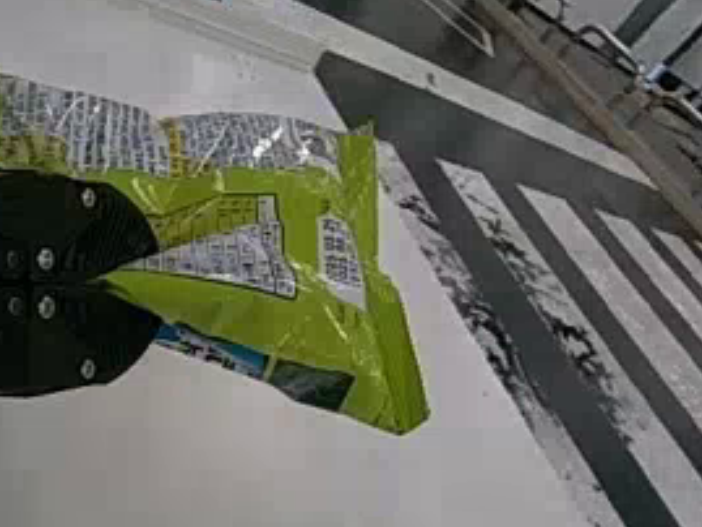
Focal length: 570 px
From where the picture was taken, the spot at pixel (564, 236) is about 335 centimeters away.
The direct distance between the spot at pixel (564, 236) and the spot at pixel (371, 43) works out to 183 centimeters.
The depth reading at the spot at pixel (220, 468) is 32 centimeters.
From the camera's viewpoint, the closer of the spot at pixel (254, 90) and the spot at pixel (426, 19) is the spot at pixel (254, 90).
